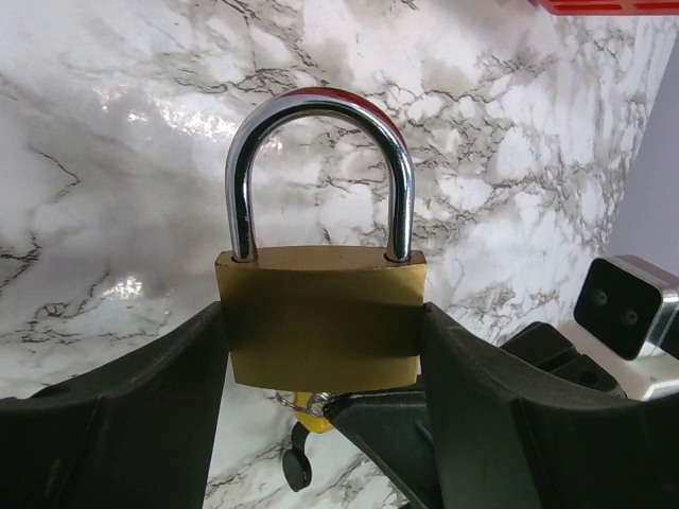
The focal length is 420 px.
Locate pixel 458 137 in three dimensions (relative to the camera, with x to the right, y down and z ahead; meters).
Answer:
(0.081, -0.085, 0.289)

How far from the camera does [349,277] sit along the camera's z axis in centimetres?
12.7

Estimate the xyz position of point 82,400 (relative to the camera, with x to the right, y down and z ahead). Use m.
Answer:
(-0.041, 0.022, 0.065)

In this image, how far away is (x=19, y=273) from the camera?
0.137 m

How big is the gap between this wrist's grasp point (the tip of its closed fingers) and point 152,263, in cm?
7.5

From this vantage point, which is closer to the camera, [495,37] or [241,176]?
[241,176]

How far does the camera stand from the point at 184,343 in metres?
0.104

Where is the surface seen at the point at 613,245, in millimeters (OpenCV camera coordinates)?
(431, -22, 654)

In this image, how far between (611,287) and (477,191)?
0.139 metres

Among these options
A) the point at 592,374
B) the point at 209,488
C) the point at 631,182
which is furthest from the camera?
the point at 631,182

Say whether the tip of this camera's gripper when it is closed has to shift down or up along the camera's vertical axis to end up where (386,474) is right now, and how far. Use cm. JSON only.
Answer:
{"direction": "down", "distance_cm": 7.3}

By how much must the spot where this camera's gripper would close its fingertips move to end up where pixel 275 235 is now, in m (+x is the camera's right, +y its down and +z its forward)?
(-0.027, -0.030, 0.056)

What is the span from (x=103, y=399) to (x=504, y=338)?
439 millimetres

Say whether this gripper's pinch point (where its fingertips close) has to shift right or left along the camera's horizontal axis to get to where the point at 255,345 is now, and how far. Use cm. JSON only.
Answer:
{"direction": "left", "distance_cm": 2.3}

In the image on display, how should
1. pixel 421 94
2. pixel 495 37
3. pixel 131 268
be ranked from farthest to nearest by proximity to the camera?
pixel 495 37 > pixel 421 94 > pixel 131 268

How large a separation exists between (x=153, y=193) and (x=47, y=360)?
72 millimetres

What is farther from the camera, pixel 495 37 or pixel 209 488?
pixel 495 37

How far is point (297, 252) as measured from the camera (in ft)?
0.454

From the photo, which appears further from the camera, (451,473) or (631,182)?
(631,182)

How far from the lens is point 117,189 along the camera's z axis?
15.1 cm

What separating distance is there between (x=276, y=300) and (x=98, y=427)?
0.069 meters

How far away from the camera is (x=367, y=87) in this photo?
22.0 centimetres

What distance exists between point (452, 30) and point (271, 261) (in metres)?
0.208

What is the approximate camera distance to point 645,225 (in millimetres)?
629

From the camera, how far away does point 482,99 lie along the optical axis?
0.296 m

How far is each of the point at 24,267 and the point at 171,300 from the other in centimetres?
5.4

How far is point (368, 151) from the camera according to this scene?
0.233 metres
